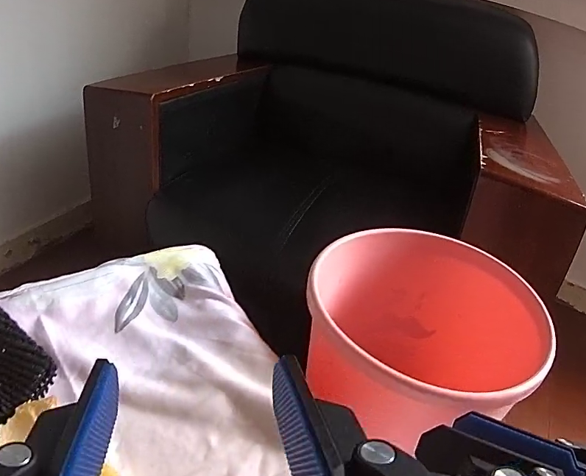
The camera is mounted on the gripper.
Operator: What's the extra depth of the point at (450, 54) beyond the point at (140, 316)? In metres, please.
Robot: 0.657 metres
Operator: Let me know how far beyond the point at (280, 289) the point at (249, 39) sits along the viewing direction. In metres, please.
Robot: 0.453 metres
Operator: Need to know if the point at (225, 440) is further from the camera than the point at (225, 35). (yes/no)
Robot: no
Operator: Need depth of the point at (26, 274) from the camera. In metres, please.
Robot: 1.081 metres
